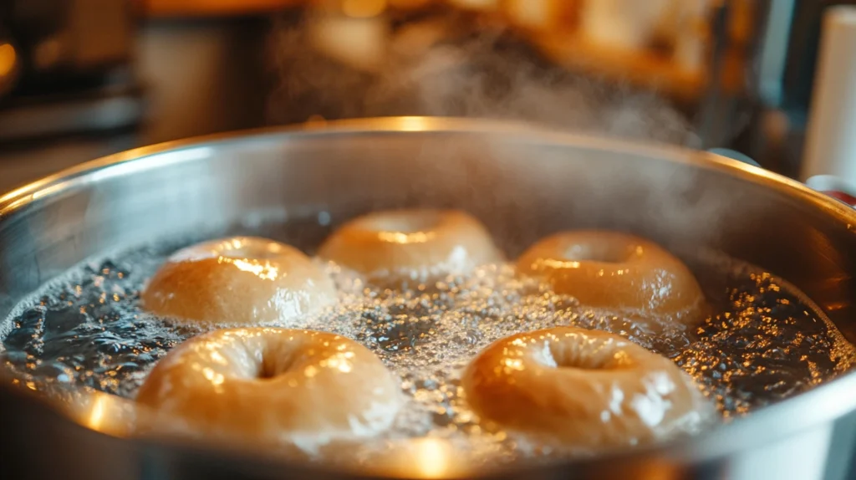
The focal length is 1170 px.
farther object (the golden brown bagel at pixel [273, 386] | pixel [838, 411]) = golden brown bagel at pixel [273, 386]
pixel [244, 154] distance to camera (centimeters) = 65
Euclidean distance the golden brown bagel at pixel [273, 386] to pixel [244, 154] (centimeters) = 23
